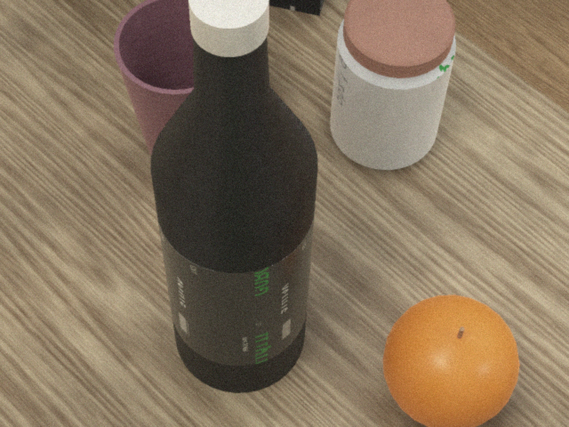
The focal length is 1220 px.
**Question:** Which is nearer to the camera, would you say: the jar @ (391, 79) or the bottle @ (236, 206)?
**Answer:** the bottle

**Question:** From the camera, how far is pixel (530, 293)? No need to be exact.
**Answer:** 73 centimeters

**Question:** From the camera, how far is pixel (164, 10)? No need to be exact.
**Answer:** 72 centimeters

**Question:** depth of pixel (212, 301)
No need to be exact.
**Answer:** 59 centimeters

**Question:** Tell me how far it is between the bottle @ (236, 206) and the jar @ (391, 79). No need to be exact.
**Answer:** 20 centimeters

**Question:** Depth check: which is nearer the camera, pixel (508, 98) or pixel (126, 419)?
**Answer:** pixel (126, 419)

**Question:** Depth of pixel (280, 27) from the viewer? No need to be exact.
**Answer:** 83 centimeters

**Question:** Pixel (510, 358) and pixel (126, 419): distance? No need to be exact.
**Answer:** 22 centimeters

